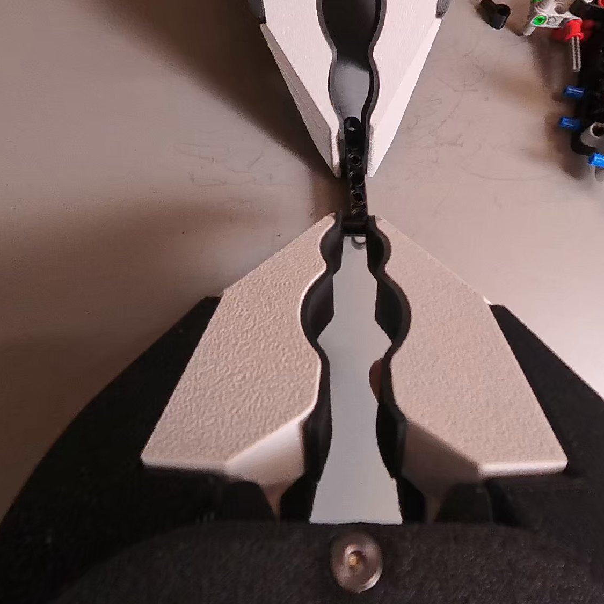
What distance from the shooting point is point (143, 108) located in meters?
0.197

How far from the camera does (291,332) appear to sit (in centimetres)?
8.9

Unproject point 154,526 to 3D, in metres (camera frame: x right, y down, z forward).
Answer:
(-0.018, 0.028, 0.063)

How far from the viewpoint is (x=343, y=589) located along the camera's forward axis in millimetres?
51

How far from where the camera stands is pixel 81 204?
194 mm

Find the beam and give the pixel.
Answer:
(357, 181)

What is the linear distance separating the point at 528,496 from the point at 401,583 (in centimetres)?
2.2

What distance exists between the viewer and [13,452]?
0.603 ft

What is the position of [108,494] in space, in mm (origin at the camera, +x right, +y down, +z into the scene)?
(-25, 26, 67)

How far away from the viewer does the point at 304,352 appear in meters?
0.084

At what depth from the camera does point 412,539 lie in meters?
0.054

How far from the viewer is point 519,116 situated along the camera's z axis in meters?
0.183

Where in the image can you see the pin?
(357, 234)
